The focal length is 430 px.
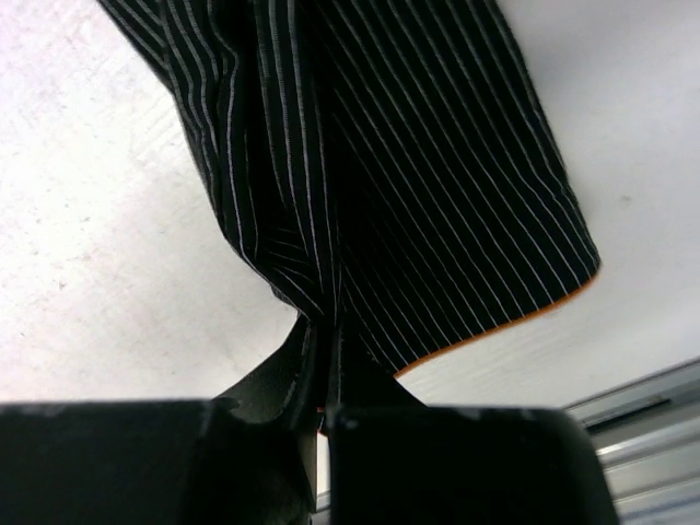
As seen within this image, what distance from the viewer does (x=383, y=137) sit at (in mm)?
157

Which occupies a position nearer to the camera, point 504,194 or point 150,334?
point 504,194

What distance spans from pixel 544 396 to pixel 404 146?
14.9cm

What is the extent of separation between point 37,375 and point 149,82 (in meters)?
0.18

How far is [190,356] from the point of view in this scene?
0.23 metres

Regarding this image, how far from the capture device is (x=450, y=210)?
0.17 metres

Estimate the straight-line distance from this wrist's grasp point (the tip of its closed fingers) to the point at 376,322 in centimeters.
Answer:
4.1

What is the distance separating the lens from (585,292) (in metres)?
0.19

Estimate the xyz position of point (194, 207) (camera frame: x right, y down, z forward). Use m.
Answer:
(-0.066, -0.026, 0.185)

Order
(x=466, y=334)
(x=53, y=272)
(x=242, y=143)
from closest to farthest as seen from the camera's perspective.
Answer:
(x=242, y=143), (x=466, y=334), (x=53, y=272)

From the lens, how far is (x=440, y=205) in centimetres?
16.5

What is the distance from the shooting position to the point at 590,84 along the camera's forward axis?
150mm

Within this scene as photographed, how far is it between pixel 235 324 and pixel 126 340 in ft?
0.20

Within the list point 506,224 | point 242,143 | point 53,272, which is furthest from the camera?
point 53,272

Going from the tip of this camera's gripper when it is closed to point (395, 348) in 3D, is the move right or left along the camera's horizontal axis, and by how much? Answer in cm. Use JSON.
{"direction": "right", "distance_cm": 2.6}

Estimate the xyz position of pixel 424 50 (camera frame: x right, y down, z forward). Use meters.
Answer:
(0.026, -0.073, 0.144)

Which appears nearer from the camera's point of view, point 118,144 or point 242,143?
point 242,143

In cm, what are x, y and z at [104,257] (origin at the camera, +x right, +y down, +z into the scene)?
(-11.5, -0.5, 20.1)

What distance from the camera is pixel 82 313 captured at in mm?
218

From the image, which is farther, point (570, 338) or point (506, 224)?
point (570, 338)

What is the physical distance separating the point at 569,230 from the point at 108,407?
0.17 meters

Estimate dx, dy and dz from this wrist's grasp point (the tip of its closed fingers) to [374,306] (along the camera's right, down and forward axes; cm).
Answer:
(1.6, -0.1, 3.3)

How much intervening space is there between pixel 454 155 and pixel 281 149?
63mm

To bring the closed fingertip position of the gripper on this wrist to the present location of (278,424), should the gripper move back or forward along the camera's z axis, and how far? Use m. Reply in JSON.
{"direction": "back", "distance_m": 0.102}

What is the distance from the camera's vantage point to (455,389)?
0.22 metres

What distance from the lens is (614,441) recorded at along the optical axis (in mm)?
231

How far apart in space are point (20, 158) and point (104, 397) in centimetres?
13.8
